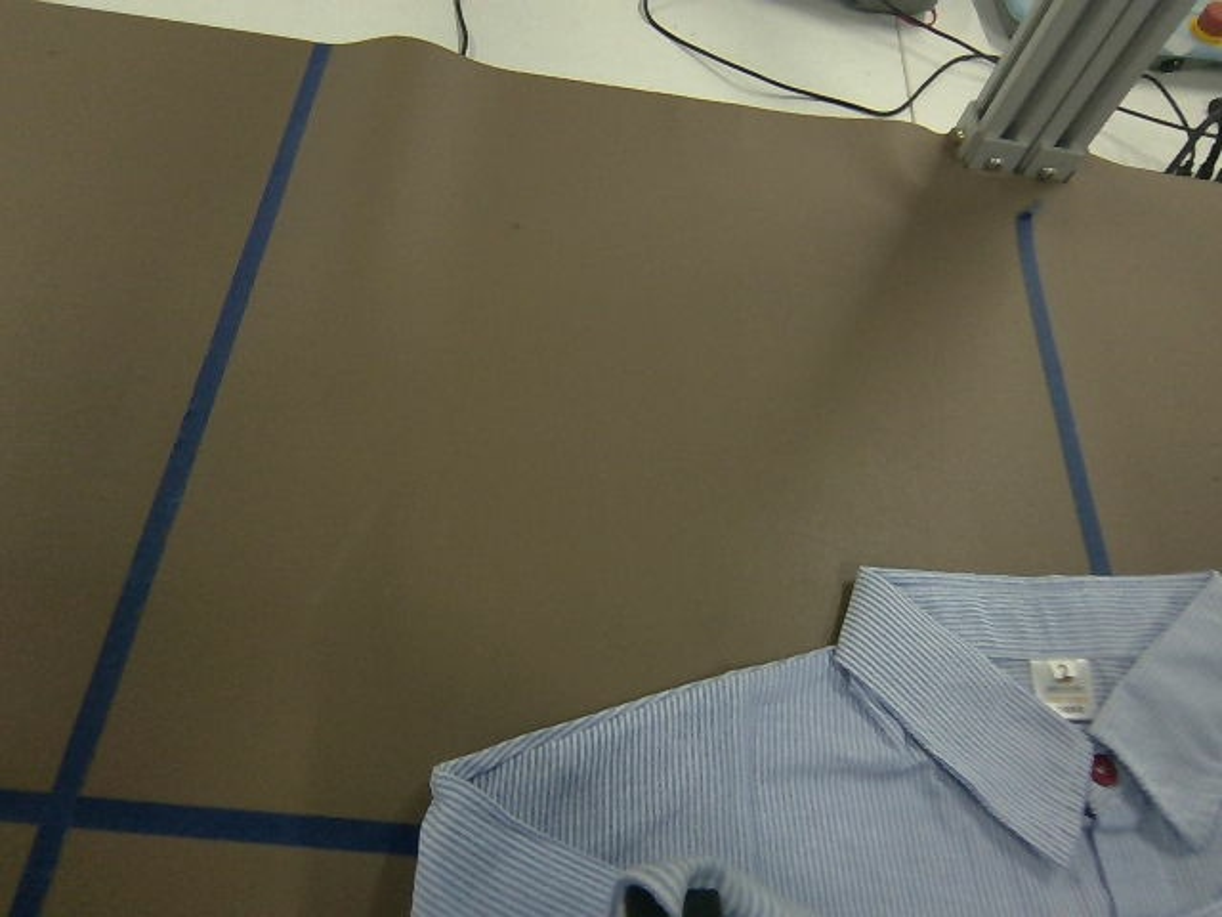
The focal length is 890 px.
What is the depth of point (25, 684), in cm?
31.3
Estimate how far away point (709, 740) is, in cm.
33.2
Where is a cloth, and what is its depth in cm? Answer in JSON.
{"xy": [892, 772], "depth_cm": 33.5}
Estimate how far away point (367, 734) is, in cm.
32.1
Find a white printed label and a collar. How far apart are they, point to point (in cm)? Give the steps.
White printed label: at (1062, 682), depth ≈ 36.3 cm
Collar: at (923, 635), depth ≈ 36.4 cm
Difference across the image ≈ 6.0 cm
Depth difference = 36.4 - 36.3 = 0.1 cm
Straight-line distance = sqrt(difference across the image^2 + depth difference^2) = sqrt(6.0^2 + 0.1^2) = 6.0 cm
